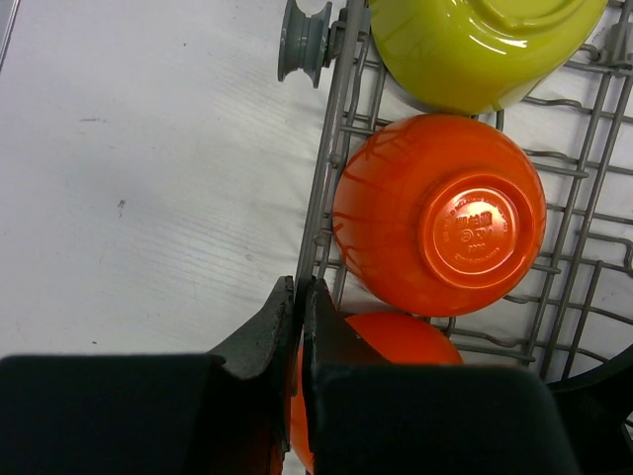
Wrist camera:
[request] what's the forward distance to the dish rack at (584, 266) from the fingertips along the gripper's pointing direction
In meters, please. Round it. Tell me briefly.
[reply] 0.06 m.
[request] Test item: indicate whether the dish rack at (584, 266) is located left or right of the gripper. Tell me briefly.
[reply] Looks like right.
